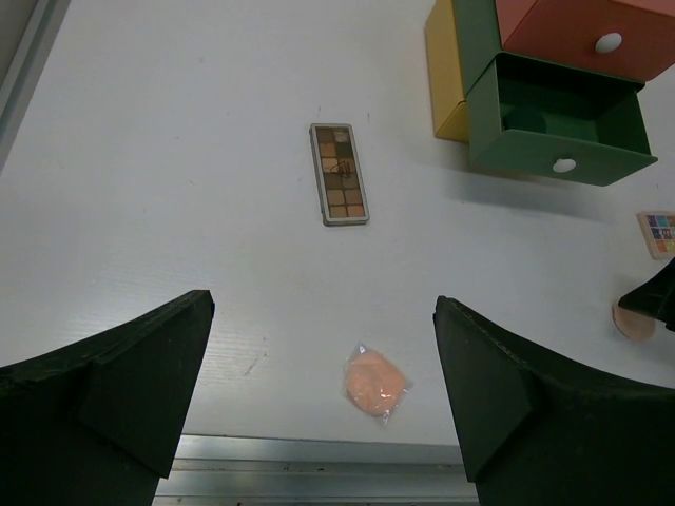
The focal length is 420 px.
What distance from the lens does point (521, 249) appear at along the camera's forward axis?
0.52 m

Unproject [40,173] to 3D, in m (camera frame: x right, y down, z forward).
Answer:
(-0.294, -0.083, 0.406)

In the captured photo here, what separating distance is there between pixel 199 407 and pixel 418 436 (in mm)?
211

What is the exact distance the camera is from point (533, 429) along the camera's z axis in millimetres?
75

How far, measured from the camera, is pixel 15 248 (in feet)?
1.24

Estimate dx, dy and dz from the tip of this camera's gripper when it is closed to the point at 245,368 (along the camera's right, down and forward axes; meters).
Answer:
(-0.081, 0.089, 0.242)

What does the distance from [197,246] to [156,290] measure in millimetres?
59

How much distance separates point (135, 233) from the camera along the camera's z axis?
409mm

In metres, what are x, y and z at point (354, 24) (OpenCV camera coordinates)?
(0.024, -0.326, 0.577)

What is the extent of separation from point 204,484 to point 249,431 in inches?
2.17

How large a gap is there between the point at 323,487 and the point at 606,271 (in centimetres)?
44.2

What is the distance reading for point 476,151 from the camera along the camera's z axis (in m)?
0.43

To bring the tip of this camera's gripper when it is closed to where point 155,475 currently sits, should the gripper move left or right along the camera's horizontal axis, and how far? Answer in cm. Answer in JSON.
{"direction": "left", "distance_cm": 4.1}

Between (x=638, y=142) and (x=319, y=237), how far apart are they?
362 millimetres

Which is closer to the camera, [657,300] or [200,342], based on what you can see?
[200,342]

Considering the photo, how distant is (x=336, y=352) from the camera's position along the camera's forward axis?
41.7 centimetres

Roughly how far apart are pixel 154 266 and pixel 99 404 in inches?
13.67

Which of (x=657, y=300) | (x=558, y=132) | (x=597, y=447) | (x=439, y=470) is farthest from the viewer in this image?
(x=558, y=132)

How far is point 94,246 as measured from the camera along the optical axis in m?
0.40

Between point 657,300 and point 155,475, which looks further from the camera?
point 657,300

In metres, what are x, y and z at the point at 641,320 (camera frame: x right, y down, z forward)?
(0.385, 0.081, 0.518)

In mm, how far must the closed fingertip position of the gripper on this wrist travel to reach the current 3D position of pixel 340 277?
295

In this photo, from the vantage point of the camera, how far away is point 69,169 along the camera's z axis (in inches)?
16.30

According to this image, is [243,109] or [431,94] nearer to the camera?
[243,109]

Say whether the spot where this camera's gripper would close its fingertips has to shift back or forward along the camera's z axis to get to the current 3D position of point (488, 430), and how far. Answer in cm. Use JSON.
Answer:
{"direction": "back", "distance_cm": 5.4}

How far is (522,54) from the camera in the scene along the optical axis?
1.341ft

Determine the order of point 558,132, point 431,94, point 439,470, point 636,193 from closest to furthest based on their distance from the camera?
point 439,470 < point 558,132 < point 431,94 < point 636,193
